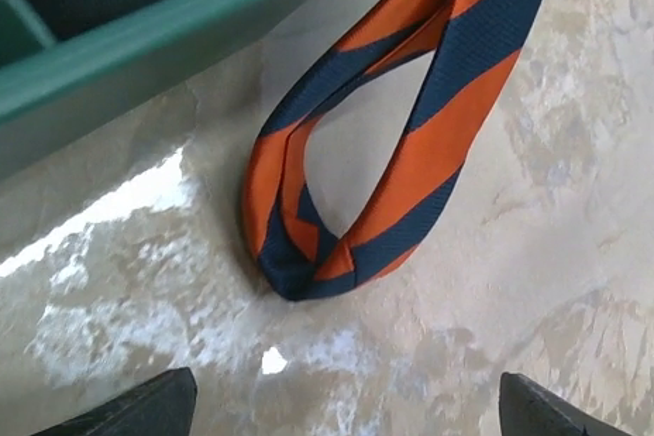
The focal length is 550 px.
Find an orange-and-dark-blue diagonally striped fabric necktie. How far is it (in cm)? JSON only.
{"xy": [464, 6], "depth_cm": 12.7}
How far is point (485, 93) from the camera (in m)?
0.140
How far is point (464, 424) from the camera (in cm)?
22.0
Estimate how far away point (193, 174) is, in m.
0.161
